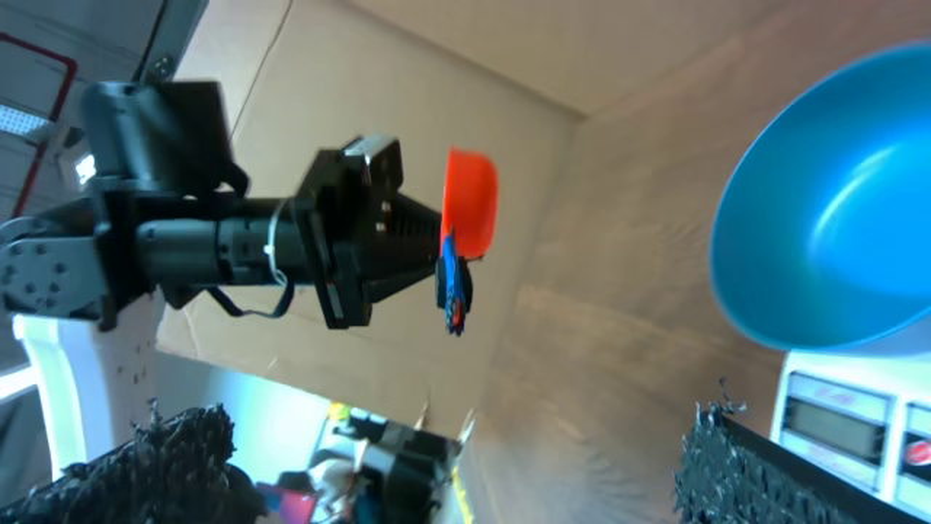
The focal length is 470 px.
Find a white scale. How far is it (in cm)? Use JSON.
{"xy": [851, 415], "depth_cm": 28.1}
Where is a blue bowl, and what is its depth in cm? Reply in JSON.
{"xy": [822, 223], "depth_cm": 31.8}
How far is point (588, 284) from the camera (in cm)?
71.1
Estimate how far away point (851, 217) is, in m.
0.303
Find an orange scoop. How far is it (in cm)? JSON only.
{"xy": [470, 191], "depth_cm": 24.8}
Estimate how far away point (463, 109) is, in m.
0.971
